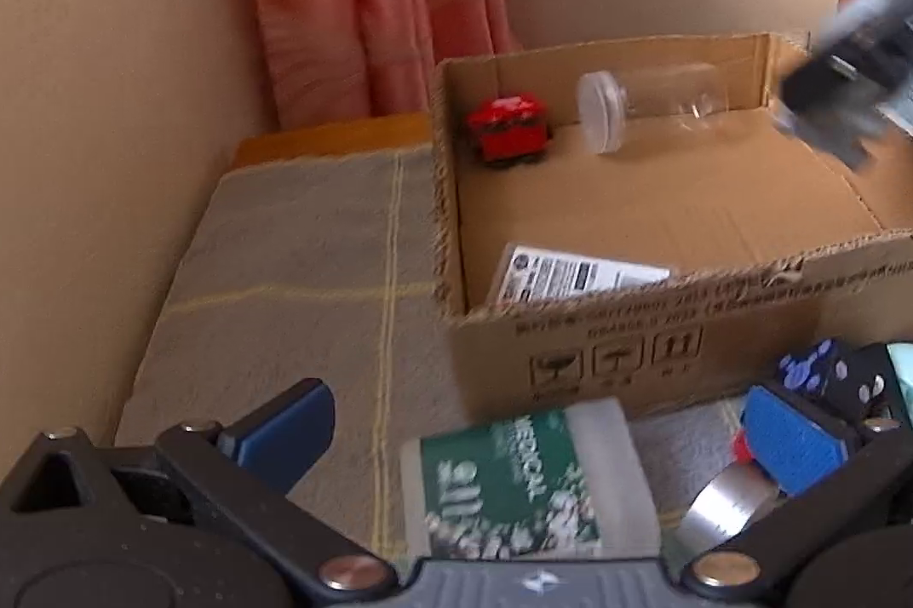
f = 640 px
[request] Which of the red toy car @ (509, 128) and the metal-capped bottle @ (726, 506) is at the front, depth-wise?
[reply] metal-capped bottle
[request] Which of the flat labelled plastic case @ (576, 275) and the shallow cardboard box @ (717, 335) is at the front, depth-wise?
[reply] shallow cardboard box
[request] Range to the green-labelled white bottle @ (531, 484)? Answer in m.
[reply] 0.202
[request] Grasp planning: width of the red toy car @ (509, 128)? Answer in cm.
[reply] 4.9
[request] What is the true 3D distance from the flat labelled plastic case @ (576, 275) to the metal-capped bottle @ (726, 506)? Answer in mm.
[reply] 139
